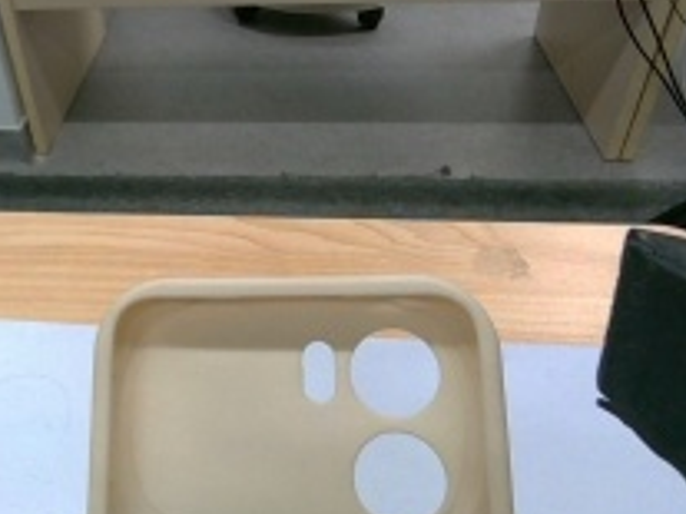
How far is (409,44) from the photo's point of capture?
189.5 cm

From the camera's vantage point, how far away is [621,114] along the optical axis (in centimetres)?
147.6

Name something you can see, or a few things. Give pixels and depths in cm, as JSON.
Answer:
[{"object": "beige phone case", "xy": [299, 455], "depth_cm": 15.2}]

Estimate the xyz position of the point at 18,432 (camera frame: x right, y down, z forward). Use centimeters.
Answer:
(-11.4, 6.3, 24.2)

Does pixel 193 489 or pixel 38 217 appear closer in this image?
pixel 193 489

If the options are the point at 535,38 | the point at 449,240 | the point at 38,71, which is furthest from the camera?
the point at 535,38

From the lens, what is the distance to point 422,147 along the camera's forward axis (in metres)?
1.540

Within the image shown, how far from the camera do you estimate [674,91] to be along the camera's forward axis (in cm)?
142.5

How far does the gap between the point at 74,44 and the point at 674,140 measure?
1318 mm

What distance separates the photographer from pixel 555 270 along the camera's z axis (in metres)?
0.340

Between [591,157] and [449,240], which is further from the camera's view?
[591,157]

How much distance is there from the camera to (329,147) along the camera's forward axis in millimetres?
1528

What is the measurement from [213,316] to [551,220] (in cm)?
129.6

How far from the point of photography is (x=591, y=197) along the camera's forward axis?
4.718ft

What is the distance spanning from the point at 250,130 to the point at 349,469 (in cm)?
145.8

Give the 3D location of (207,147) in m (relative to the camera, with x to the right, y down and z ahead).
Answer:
(-0.292, -0.234, 1.512)

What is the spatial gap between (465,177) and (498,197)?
0.080m

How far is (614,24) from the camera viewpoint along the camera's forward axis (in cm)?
148.5
